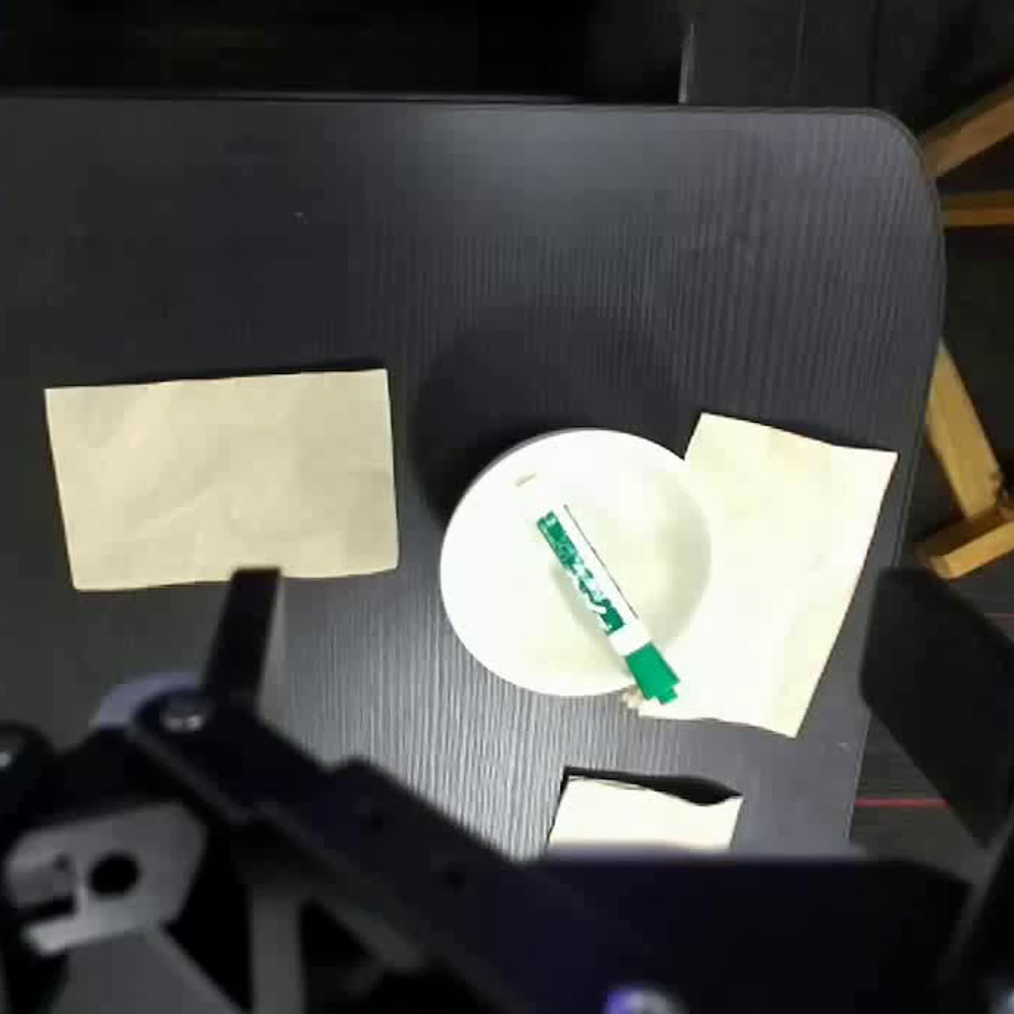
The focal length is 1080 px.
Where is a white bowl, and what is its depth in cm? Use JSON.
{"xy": [526, 628], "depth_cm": 55.4}
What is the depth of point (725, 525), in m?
0.553
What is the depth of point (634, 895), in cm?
9.0
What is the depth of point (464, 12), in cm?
127.2
